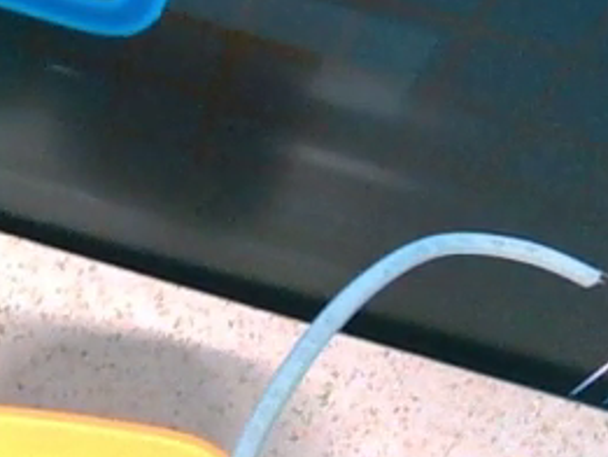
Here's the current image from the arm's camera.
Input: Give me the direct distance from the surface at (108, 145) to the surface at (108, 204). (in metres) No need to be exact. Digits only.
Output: 0.04
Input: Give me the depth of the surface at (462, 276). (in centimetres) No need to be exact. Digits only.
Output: 43
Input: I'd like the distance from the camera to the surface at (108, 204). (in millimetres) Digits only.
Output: 422
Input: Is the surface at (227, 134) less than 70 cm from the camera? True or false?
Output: True
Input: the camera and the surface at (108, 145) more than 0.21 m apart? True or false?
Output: True
